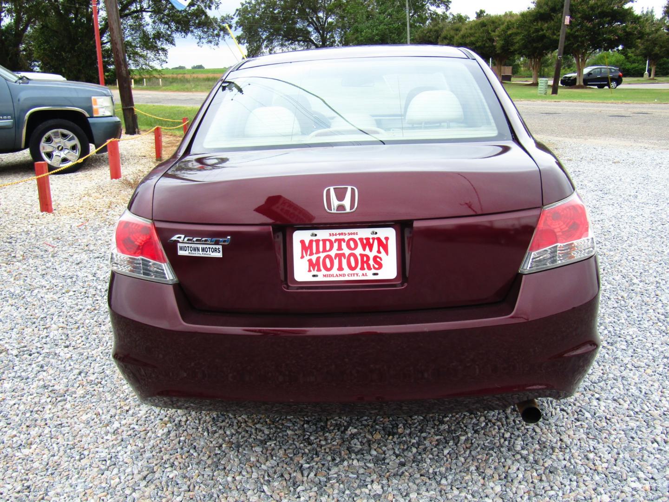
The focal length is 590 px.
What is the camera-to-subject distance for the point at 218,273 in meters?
1.87

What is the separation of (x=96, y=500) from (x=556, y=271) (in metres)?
1.78

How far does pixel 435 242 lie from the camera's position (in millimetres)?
1798

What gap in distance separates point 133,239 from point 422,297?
0.96 m

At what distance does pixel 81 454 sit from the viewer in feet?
7.84

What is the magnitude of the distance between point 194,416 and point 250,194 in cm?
129

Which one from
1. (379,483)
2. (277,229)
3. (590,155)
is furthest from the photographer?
(590,155)

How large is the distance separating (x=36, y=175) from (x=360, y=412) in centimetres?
574

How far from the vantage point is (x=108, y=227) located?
242 inches

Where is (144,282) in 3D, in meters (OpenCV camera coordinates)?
(-0.63, 0.10, 1.95)

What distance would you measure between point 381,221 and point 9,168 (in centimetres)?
1012

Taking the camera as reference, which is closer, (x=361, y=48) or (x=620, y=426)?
(x=620, y=426)

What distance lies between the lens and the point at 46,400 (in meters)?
2.81

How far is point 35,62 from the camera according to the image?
34.1 m

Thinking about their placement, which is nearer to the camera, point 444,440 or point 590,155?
point 444,440

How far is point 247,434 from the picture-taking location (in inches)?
98.4

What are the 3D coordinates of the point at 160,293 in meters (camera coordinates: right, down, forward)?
(-0.56, 0.14, 1.91)

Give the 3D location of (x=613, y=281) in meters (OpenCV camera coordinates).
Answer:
(1.99, 0.22, 4.21)

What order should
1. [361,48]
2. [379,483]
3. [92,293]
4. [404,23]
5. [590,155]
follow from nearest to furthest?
[379,483] < [361,48] < [92,293] < [590,155] < [404,23]

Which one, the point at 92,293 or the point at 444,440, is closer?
the point at 444,440

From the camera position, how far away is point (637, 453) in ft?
7.52

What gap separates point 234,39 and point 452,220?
3.68m

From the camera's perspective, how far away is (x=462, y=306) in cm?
187
